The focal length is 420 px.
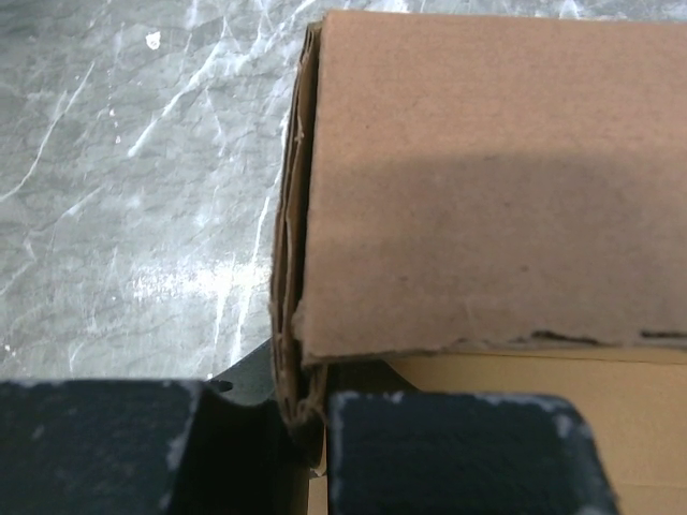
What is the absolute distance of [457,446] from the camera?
3.1cm

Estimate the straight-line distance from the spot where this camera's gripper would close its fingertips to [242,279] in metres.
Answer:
0.09

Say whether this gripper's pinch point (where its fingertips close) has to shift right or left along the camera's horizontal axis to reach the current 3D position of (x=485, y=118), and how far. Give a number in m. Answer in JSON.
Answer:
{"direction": "right", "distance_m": 0.033}

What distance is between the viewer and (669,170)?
0.242 ft

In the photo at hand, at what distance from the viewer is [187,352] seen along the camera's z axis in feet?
0.71

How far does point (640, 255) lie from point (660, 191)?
1.3 cm

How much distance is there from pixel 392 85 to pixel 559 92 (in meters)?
0.03

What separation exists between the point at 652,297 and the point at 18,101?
289 mm

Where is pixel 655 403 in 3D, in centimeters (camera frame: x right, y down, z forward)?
(16.2, 7.5, 21.5)

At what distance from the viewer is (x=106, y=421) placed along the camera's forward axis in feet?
0.10

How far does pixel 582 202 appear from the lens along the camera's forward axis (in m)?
0.07

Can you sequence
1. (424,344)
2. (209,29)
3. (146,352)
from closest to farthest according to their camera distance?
(424,344), (146,352), (209,29)

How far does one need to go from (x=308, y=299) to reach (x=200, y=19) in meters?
0.24

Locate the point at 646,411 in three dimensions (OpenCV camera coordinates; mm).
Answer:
(158, 78, 215)

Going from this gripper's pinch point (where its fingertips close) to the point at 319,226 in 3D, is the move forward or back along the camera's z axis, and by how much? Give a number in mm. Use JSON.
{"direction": "back", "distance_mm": 77}

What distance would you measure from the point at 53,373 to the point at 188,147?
0.14m

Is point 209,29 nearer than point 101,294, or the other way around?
point 101,294

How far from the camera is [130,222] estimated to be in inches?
8.75

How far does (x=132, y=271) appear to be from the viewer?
0.22 metres

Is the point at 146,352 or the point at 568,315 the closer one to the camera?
the point at 568,315

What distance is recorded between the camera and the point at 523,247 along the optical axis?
0.230ft

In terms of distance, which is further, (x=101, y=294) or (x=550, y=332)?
(x=101, y=294)

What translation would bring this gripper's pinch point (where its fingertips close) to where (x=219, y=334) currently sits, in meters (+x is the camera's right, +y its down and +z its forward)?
(-0.058, 0.021, 0.071)

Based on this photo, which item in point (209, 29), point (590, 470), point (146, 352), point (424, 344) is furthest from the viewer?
point (209, 29)

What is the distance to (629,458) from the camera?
0.692 feet

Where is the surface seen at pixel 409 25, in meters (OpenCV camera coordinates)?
(0.014, -0.050, 0.088)

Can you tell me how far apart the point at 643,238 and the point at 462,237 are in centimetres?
3.1
